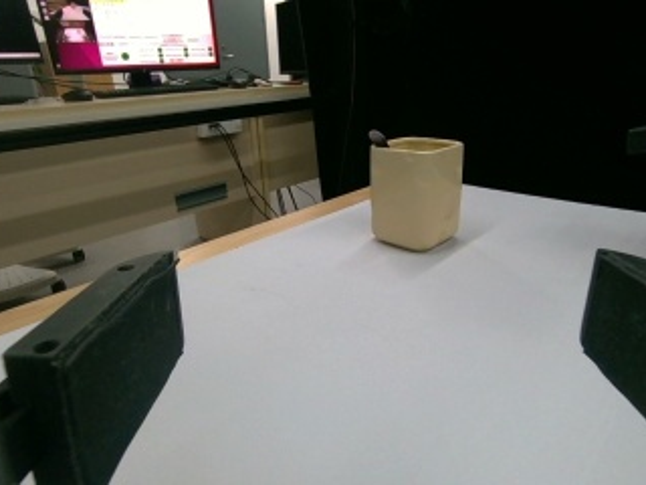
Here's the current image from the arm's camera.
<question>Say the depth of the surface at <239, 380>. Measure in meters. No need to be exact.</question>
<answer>0.30 m</answer>
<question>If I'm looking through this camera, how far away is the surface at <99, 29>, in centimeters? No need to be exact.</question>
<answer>157 cm</answer>
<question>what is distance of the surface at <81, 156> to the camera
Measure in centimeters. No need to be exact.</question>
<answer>130 cm</answer>
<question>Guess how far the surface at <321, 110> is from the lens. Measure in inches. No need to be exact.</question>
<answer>61 in</answer>
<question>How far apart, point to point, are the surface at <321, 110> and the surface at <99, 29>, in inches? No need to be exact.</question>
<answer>33 in</answer>
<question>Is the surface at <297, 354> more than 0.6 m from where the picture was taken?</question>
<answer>nope</answer>
